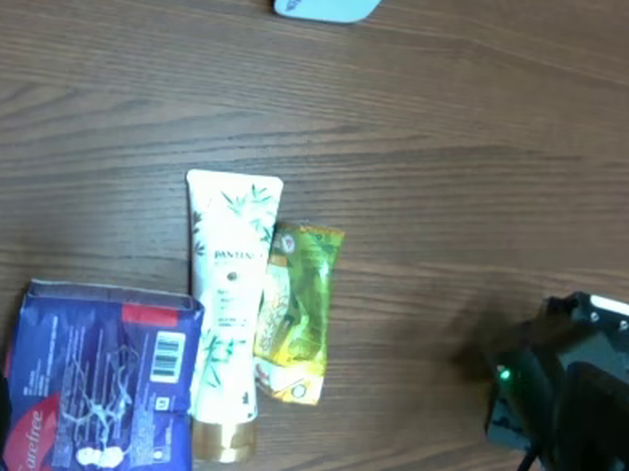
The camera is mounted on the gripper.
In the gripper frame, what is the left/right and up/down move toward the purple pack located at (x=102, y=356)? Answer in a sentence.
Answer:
Go 11.1 centimeters left and 16.2 centimeters down.
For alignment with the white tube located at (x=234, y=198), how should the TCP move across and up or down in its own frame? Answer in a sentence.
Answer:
Shift 3.2 centimeters left and 10.4 centimeters down.
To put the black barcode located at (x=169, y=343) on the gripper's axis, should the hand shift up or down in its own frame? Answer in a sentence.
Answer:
Move down.
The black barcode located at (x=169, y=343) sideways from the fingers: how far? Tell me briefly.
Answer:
Something like 7.0 centimeters left.
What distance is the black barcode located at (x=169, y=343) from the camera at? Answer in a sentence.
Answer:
It's about 35.1 centimeters away.
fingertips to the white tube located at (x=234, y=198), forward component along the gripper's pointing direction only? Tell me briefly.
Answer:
30.2 centimeters from the fingertips.
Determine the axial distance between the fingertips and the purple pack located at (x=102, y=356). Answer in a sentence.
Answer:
That'd be 18.8 centimeters.
